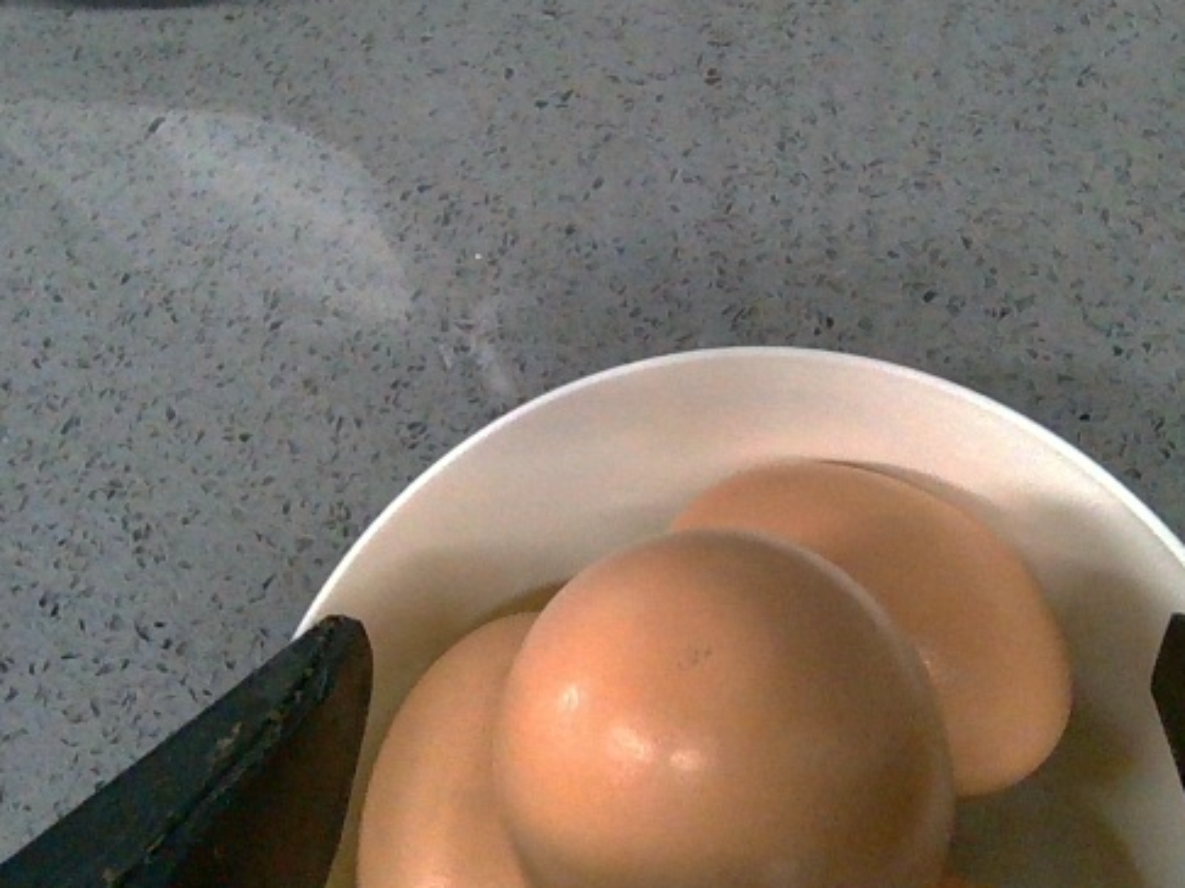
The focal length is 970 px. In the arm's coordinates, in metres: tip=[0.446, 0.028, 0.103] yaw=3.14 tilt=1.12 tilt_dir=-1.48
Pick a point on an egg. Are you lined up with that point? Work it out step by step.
Egg: pixel (725, 767)
Going straight down, the gripper lands at: (741, 644)
Offset right in the image ≈ 0.000 m
Offset up in the image ≈ -0.017 m
Image right, in the arm's axes = (cos(yaw), sin(yaw)) = (cos(3.14), sin(3.14)) = (-1.000, 0.002)
Image up, in the arm's axes = (-sin(yaw), cos(yaw)) = (-0.002, -1.000)
Move = offset right × image right + offset up × image up = 0.000 × (-1.000, 0.002) + (-0.017) × (-0.002, -1.000) = (0.000, 0.017) m
Target = tip + move = (0.446, 0.028) + (0.000, 0.017) = (0.446, 0.045) m
Length of the move = √(0.000² + 0.017²) = 0.017 m
Lined up (within 0.02 m)? 0.017 < 0.02, so yes
